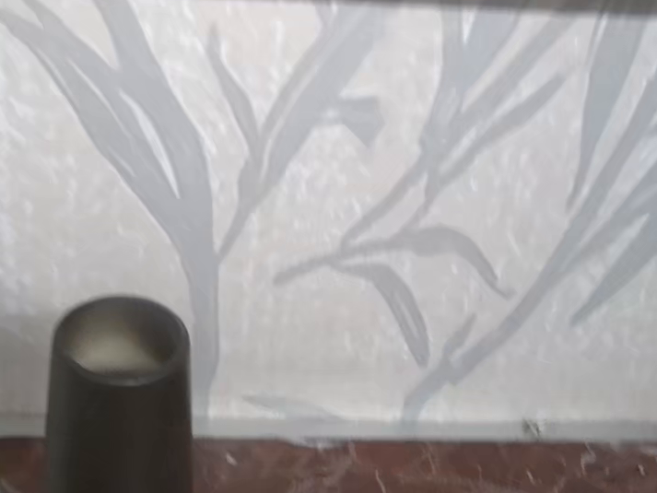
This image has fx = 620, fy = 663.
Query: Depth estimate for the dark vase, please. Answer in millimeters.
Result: 311 millimetres
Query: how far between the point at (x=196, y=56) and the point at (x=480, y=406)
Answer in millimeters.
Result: 428 millimetres
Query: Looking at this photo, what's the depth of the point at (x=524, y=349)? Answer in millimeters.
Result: 651 millimetres
